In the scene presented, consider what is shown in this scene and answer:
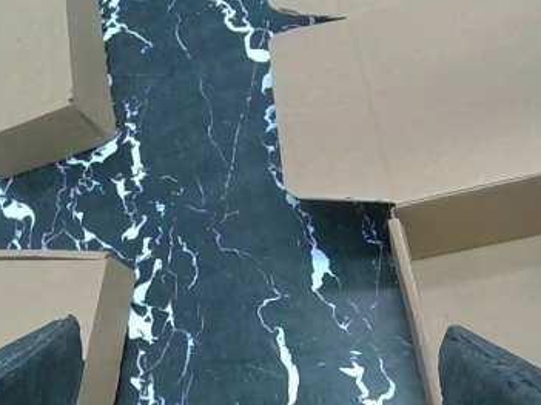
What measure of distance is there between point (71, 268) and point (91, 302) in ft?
0.098

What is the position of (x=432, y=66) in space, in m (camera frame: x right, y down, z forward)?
(0.098, -0.082, 0.378)

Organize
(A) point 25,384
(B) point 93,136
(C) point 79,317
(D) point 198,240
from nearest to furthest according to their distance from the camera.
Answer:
(A) point 25,384
(C) point 79,317
(D) point 198,240
(B) point 93,136

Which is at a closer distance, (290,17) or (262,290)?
(262,290)

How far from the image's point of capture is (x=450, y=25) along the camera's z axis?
39.8 centimetres

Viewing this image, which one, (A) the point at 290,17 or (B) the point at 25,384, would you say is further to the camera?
(A) the point at 290,17

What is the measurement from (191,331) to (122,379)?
0.054m

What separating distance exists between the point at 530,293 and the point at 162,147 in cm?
27.2

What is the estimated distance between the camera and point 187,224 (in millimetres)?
418

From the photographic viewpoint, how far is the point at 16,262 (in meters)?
0.397

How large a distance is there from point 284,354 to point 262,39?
0.825 ft

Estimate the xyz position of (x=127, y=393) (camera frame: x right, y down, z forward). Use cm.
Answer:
(-9.0, 12.0, 36.9)

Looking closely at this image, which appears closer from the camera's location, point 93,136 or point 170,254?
point 170,254

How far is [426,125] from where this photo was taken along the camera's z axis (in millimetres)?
349

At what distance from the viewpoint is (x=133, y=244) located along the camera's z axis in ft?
1.379

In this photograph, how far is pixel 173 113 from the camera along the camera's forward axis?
1.539 ft

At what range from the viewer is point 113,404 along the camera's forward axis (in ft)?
1.196

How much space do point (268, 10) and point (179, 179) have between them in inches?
6.36

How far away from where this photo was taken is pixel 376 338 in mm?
349

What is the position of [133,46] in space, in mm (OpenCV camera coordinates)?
(-114, -128, 513)

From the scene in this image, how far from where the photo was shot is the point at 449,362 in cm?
13.8

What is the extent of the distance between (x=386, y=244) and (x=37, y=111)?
25.9 centimetres

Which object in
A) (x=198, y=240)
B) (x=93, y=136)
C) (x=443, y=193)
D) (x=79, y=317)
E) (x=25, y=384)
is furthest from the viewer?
(x=93, y=136)
